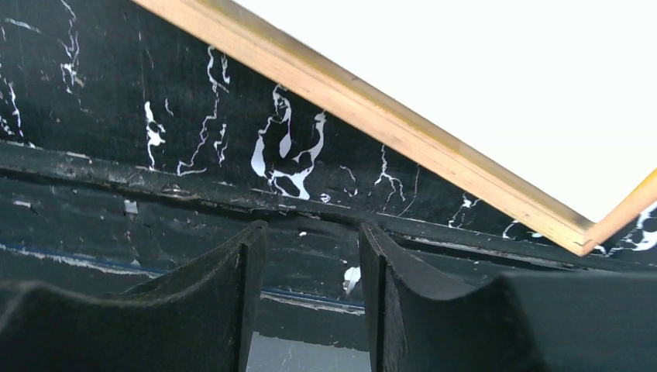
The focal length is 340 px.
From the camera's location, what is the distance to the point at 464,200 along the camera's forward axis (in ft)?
0.695

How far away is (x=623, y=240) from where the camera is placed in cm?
22.0

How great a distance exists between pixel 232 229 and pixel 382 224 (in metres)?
0.104

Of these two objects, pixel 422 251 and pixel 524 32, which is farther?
pixel 422 251

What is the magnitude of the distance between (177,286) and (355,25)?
13.2 centimetres

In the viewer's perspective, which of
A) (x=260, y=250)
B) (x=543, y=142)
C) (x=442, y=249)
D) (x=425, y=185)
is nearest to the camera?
(x=260, y=250)

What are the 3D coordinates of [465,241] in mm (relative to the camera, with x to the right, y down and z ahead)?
(94, 36, 231)

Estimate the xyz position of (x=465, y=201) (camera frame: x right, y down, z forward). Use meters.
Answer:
(0.086, 0.008, 0.212)

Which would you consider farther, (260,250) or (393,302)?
(260,250)

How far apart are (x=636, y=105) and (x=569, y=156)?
0.122 feet

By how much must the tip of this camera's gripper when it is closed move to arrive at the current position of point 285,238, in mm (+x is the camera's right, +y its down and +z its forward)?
(-23, 17, 89)

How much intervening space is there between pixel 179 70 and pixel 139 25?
0.027 meters

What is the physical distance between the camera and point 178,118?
0.193 metres

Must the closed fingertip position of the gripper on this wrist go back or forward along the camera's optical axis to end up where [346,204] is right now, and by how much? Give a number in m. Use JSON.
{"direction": "forward", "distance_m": 0.068}

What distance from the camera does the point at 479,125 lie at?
17.2 centimetres

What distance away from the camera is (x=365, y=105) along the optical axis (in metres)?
0.164

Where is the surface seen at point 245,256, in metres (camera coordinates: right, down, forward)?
(-0.027, 0.022, 0.109)

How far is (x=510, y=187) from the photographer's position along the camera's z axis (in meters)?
0.185

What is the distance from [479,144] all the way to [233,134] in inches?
5.39

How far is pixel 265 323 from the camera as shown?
0.280 m

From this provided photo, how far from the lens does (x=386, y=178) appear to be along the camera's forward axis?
0.677 feet

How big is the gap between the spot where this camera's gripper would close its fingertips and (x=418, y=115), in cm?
7.9

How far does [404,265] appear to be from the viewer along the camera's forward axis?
0.093m

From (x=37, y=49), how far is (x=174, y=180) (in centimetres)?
9.6

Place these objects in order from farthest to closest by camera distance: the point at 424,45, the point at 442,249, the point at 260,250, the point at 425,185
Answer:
the point at 442,249 > the point at 425,185 > the point at 424,45 > the point at 260,250

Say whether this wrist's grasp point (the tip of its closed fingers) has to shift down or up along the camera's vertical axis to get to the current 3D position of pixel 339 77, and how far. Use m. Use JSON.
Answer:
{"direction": "up", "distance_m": 0.071}

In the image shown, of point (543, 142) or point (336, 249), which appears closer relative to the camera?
point (543, 142)
